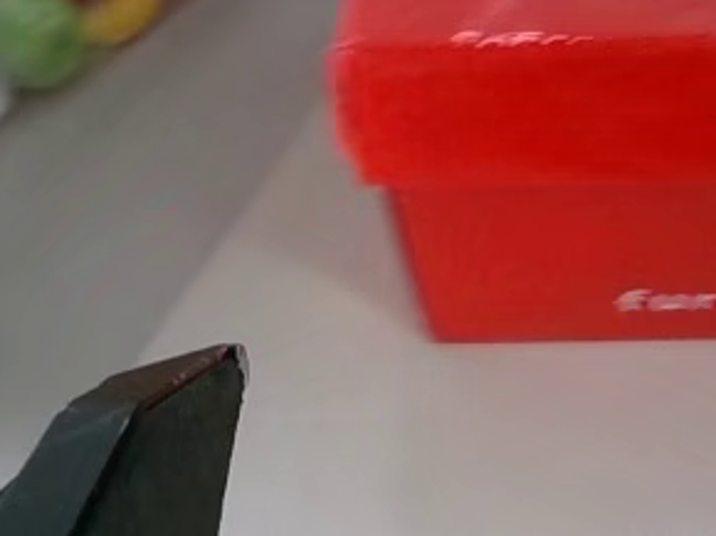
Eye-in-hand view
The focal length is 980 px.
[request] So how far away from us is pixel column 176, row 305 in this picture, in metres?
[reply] Approx. 0.27 metres.
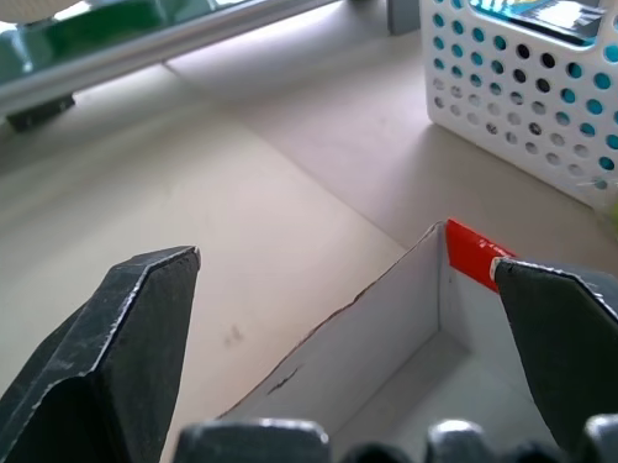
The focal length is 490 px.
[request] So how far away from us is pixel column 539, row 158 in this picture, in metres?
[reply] Approx. 0.29 metres.
